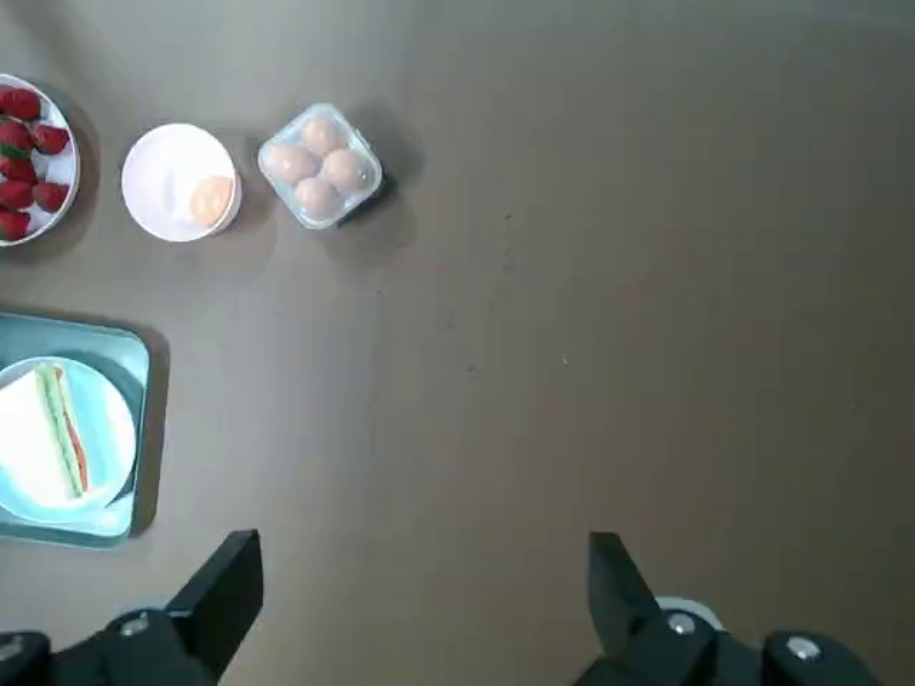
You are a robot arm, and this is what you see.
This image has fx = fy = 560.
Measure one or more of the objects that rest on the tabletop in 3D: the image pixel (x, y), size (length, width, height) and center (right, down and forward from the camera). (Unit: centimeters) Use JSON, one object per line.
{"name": "clear plastic egg carton", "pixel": [319, 165], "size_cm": [10.4, 10.1, 5.6], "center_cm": [-13.7, -17.9, 57.6]}
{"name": "white bowl", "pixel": [160, 172], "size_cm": [11.9, 11.9, 2.9], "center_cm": [-29.3, -16.9, 59.4]}

